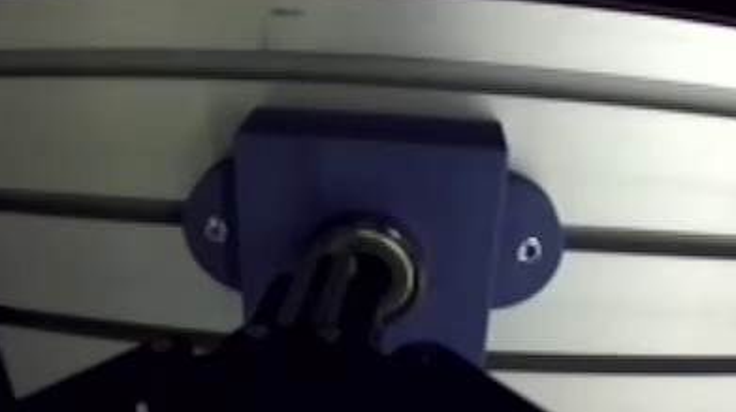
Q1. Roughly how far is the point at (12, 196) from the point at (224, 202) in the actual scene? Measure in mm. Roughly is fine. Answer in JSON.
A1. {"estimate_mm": 92}

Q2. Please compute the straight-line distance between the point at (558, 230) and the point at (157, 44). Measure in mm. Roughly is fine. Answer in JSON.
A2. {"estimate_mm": 136}

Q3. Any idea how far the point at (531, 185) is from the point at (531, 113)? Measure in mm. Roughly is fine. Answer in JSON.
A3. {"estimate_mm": 22}

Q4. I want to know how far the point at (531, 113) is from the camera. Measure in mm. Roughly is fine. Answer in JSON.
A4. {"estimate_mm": 211}

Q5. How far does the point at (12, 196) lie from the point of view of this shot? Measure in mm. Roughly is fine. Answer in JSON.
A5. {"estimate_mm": 245}

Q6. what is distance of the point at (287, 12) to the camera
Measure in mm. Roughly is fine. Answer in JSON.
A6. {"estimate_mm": 205}

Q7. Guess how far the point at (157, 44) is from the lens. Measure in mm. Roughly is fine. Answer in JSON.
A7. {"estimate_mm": 212}

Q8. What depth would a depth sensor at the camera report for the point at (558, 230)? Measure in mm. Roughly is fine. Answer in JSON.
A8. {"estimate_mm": 215}

